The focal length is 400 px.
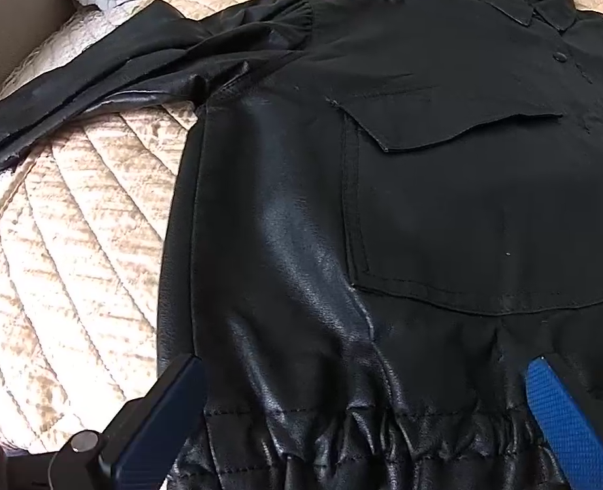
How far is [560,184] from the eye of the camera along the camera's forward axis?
0.209 meters

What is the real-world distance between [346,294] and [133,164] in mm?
161

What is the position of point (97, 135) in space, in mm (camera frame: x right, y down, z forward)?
(-152, -77, 260)

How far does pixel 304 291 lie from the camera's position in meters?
0.171

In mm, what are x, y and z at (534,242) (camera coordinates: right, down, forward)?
(121, -1, 184)

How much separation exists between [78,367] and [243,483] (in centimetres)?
9.6

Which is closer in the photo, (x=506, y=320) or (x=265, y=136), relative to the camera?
(x=506, y=320)

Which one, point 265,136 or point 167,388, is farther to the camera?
point 265,136

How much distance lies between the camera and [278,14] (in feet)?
1.134

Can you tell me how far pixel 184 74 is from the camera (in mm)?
263

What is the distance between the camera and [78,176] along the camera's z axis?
0.771 feet

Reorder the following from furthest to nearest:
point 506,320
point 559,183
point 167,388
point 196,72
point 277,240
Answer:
point 196,72 > point 559,183 > point 277,240 > point 506,320 > point 167,388

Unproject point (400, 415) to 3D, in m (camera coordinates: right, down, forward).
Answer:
(0.034, 0.062, 0.133)

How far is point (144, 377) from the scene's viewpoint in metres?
0.160

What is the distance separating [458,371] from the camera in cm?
14.2

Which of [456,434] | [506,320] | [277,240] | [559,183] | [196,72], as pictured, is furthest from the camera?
[196,72]

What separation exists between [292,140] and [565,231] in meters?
0.166

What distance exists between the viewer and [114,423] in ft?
0.252

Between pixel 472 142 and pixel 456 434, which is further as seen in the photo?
pixel 472 142

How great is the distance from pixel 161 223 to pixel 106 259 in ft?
0.119

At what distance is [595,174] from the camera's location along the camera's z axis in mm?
215

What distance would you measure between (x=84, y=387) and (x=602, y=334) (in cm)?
24.3
